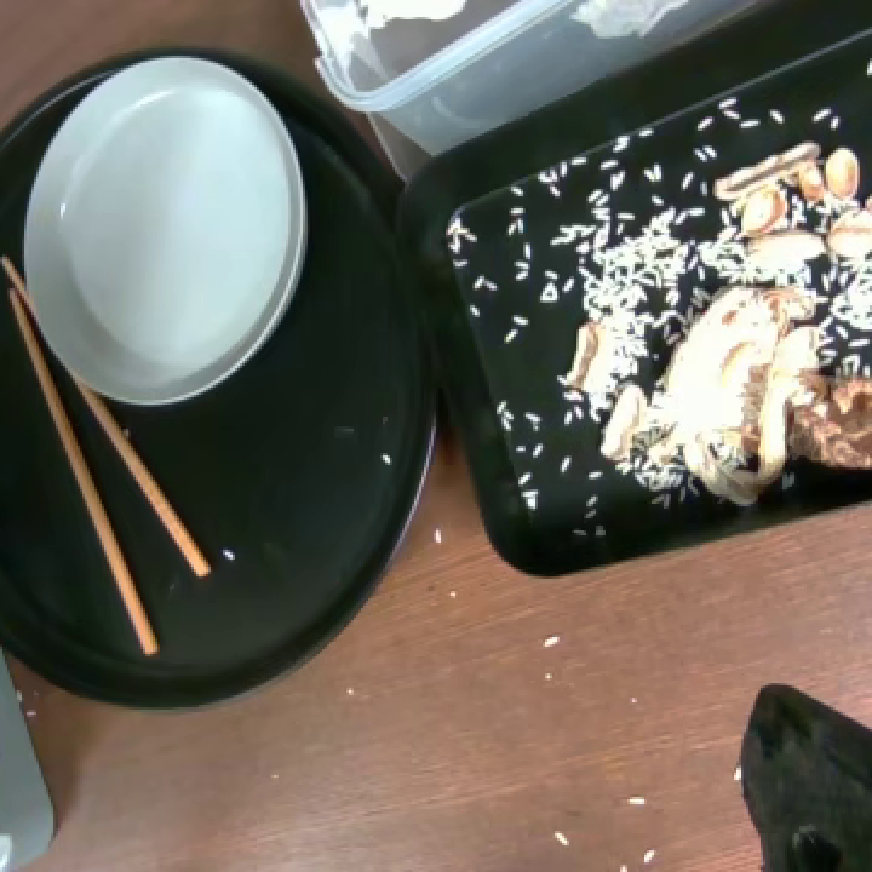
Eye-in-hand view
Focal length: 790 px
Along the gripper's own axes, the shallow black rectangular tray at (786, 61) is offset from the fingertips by 0.170 meters to the right, 0.078 meters up and 0.284 meters forward.
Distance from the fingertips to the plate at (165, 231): 0.397 meters.
